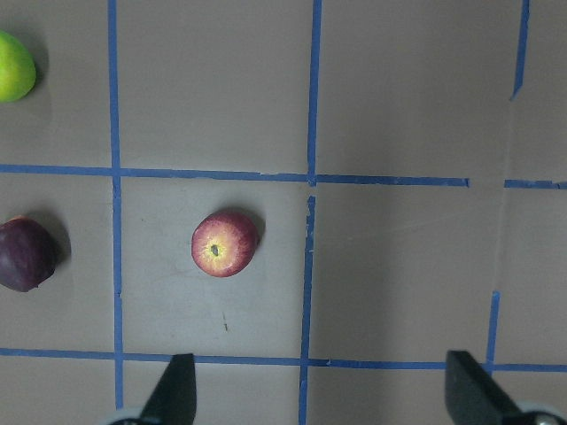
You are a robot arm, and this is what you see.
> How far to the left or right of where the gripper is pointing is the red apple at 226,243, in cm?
8.0 cm to the left
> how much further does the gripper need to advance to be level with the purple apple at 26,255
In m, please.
About 0.297 m
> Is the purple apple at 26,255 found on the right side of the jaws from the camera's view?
No
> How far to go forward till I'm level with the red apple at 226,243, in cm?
About 29.1 cm
